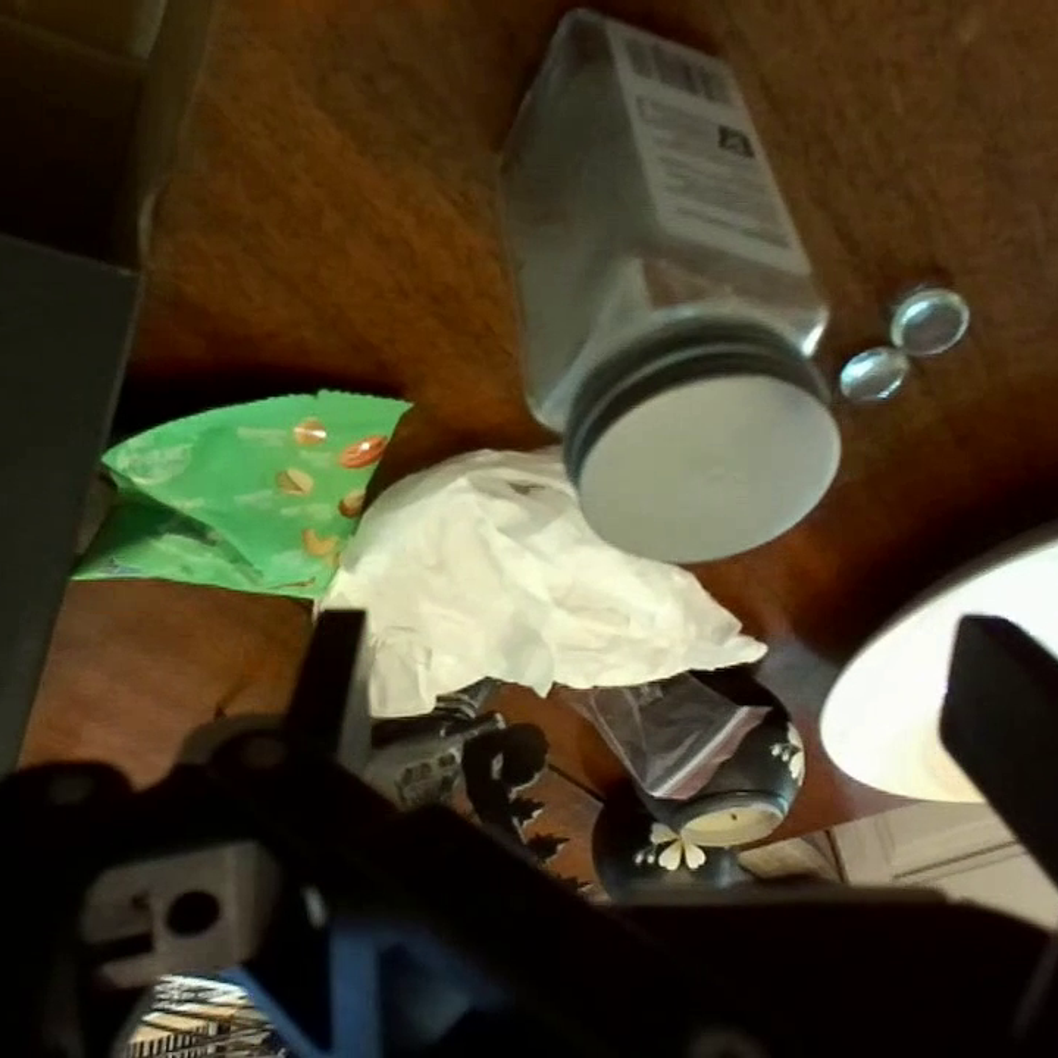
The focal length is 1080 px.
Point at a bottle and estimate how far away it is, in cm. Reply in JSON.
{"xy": [673, 310], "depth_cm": 16.8}
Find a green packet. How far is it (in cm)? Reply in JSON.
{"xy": [243, 479], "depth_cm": 30.1}
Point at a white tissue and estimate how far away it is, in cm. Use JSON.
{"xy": [497, 592], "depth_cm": 33.9}
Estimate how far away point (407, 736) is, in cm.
39.1
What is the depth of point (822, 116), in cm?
24.4
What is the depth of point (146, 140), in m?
0.210
